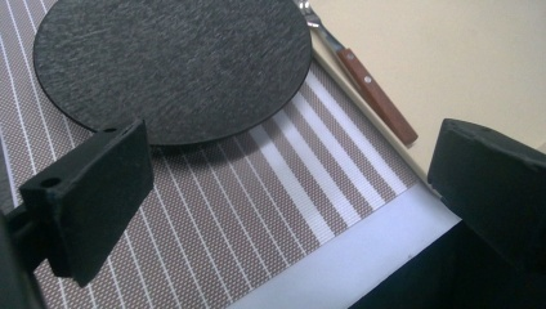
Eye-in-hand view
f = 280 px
<question>Say how much deeper the surface at <480, 93> sits than the surface at <232, 180>. Use centimetres. Number only.</question>
<answer>6.0</answer>
<question>Does the surface at <110, 264> appear deeper in the image than the surface at <457, 250>?</question>
<answer>no</answer>
<question>Can you tell how far the surface at <79, 49> is from the camera, in centimetres? Number only.</question>
<answer>21.5</answer>
<question>Depth estimate for the surface at <246, 135>, please. Use centimetres. Number only.</question>
<answer>21.1</answer>
